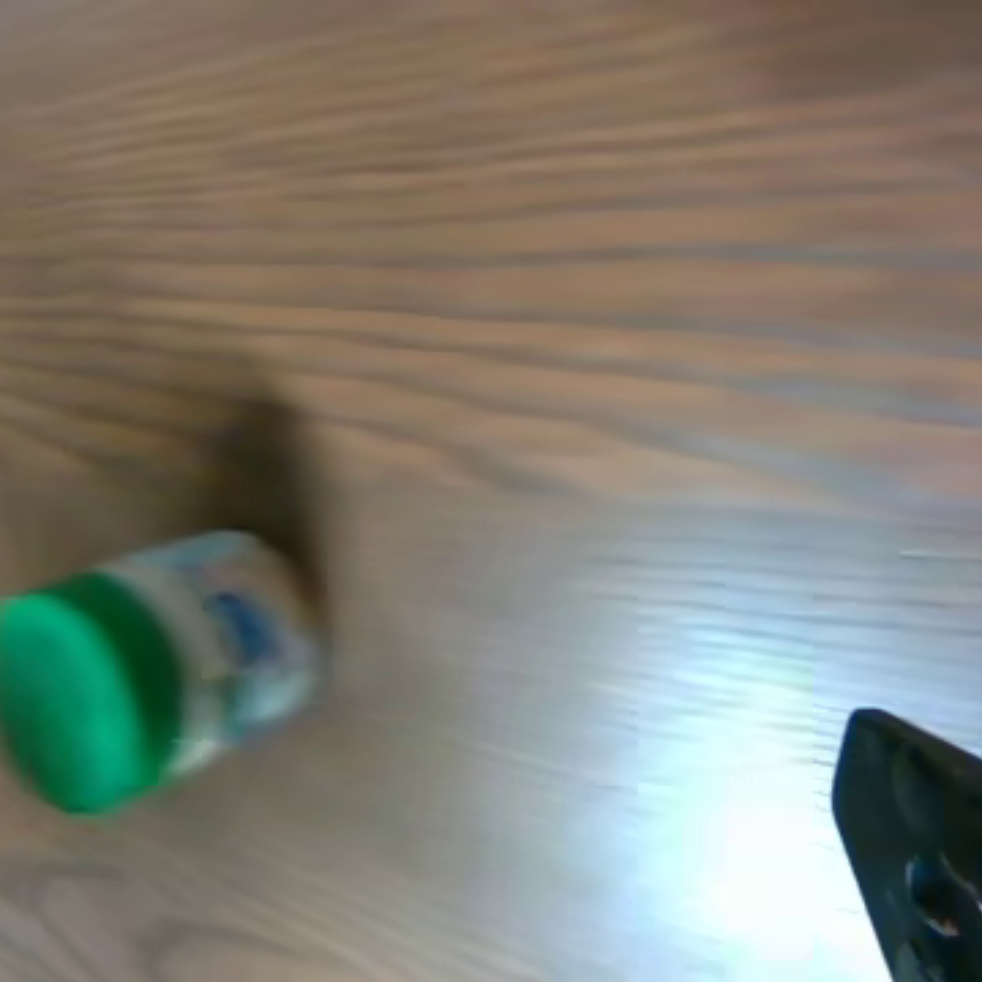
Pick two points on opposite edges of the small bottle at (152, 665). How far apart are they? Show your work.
Actual size ≈ 6.2 cm
Edges: (115, 560), (189, 771)
Size in the image = √((189 - 115)² + (771 - 560)²) = 224 px
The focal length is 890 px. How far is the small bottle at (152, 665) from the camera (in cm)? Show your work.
Depth = focal length × actual size / size in the image = 890 × 6.2 / 224 = 24.6 cm
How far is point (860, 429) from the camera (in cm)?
19.6
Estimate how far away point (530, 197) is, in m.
0.230
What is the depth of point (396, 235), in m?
0.255
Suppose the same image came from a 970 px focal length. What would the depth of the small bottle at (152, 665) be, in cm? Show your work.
Depth = focal length × actual size / size in the image = 970 × 6.2 / 224 = 26.8 cm
